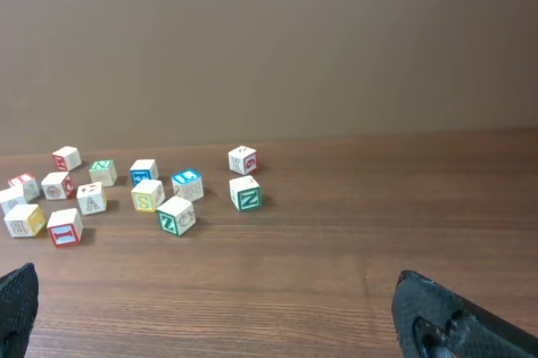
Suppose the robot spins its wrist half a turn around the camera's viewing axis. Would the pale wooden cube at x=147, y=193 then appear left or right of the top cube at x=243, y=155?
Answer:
right
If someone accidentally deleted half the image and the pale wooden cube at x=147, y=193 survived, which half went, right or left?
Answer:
right
